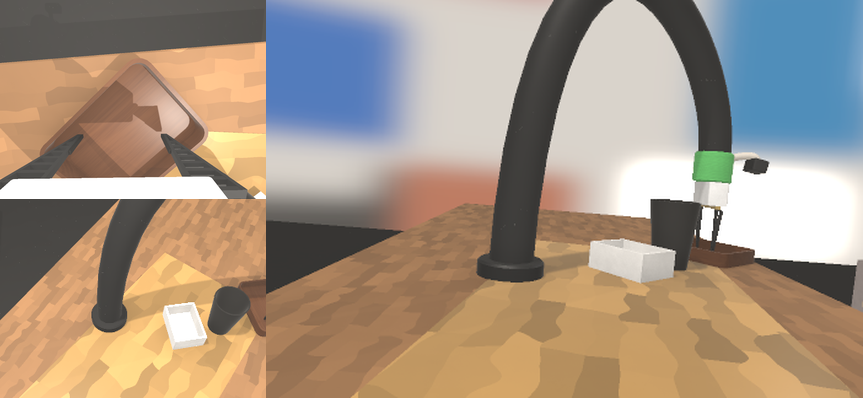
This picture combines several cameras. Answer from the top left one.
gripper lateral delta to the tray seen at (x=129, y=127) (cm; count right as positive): 0.8
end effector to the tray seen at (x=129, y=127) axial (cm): 0.8
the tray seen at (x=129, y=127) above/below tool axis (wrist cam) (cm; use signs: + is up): 0.7
